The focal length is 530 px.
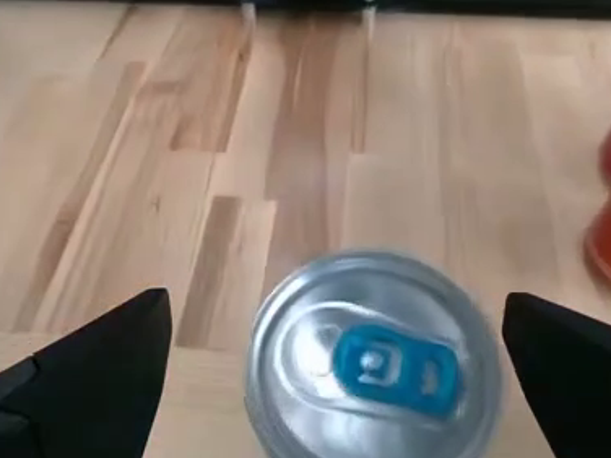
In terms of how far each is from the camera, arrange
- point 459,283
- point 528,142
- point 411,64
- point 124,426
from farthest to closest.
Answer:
1. point 411,64
2. point 528,142
3. point 459,283
4. point 124,426

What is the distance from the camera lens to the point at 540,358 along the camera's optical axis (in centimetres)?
9.4

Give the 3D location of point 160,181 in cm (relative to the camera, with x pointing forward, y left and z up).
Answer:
(37.2, 10.3, 3.4)

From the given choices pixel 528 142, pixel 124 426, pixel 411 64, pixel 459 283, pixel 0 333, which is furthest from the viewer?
pixel 411 64

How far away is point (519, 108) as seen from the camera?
0.403 m

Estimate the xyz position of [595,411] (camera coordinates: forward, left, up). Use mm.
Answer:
(80, -44, -28)

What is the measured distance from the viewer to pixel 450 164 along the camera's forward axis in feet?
1.225

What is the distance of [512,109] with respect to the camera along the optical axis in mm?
402

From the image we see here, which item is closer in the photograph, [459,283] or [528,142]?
[459,283]

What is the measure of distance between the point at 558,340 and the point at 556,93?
1.241 ft

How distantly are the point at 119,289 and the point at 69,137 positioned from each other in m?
0.148

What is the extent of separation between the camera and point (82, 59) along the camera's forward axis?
45.3 centimetres

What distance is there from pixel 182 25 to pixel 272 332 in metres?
0.426

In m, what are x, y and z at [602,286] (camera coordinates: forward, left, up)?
(0.315, -0.177, -0.034)

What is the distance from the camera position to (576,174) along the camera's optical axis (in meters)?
0.365

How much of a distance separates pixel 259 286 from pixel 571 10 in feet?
1.229

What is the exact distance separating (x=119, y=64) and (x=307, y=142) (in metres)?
0.188

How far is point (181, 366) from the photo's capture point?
0.811ft

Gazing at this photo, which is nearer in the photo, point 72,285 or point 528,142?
point 72,285

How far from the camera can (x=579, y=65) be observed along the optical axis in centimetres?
42.8

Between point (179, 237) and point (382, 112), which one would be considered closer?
point (179, 237)

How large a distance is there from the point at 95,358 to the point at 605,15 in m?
0.528

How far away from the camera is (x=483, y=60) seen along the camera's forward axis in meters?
0.435
